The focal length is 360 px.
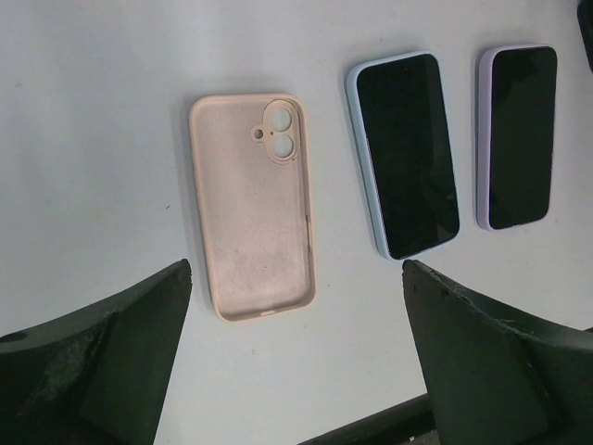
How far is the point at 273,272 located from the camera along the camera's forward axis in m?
0.266

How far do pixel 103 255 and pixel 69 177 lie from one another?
0.051m

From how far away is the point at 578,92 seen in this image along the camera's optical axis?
13.06 inches

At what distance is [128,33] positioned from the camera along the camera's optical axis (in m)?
0.208

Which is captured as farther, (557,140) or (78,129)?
(557,140)

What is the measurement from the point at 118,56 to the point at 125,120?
3.6 cm

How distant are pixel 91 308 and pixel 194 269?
0.153 meters

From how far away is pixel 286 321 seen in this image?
0.910ft

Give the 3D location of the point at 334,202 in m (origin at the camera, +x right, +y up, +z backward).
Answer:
(0.026, 0.017, -0.272)

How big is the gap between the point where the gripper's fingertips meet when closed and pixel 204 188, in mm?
116

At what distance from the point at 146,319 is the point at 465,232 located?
0.287 m

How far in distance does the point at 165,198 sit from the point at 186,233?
26 millimetres

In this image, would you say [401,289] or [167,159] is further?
[401,289]

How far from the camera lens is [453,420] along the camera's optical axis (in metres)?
0.101

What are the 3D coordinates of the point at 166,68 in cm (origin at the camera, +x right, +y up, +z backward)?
(-8.1, 9.5, -21.8)

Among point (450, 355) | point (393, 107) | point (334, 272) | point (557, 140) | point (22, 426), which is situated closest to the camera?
point (22, 426)

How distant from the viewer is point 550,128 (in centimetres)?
31.3

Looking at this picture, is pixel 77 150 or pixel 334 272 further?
pixel 334 272

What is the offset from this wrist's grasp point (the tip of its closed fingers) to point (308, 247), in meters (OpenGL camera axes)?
(0.008, 0.002, -0.122)

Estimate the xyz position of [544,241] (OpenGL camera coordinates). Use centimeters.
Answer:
(24.1, -1.6, -35.4)

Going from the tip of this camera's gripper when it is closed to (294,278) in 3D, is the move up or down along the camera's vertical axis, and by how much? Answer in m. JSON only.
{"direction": "down", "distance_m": 0.022}

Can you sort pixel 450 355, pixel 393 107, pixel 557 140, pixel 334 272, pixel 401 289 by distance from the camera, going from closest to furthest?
pixel 450 355 < pixel 393 107 < pixel 334 272 < pixel 401 289 < pixel 557 140

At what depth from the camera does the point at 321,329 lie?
28.9cm

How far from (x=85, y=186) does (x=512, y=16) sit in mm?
346

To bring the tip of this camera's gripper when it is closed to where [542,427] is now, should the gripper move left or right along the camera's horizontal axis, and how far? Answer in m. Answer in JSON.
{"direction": "right", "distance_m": 0.047}

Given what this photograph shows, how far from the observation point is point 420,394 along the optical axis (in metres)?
0.339

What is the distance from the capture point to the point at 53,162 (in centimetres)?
20.8
